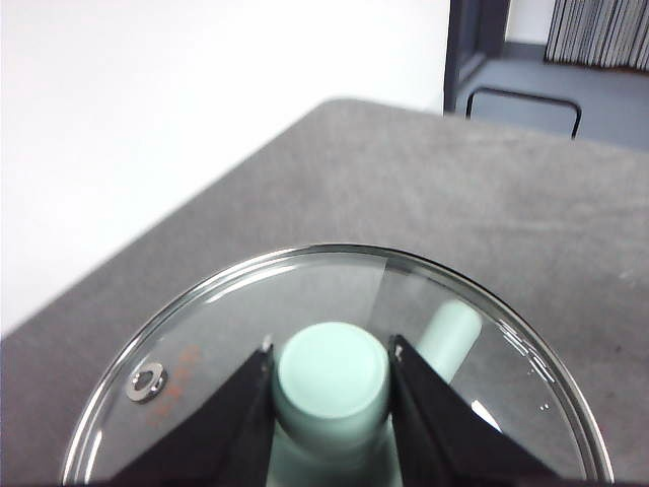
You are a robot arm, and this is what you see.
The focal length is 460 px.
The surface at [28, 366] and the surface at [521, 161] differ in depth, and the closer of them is the surface at [28, 366].
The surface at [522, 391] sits 0.161 metres from the camera.
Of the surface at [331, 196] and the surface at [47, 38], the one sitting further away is the surface at [331, 196].
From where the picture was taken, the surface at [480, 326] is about 0.179 metres away.
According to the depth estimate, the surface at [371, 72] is 0.977 metres from the camera.
